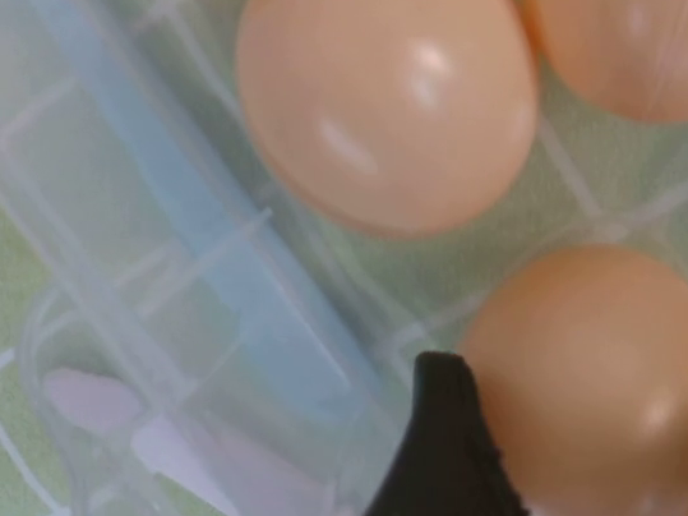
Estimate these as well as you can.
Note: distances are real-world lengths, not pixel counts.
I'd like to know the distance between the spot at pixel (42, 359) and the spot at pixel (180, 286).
Roughly 0.038 m.
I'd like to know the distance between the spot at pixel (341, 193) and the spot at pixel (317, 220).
Roughly 0.040 m.
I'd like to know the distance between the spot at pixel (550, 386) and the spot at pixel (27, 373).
Roughly 0.111 m.
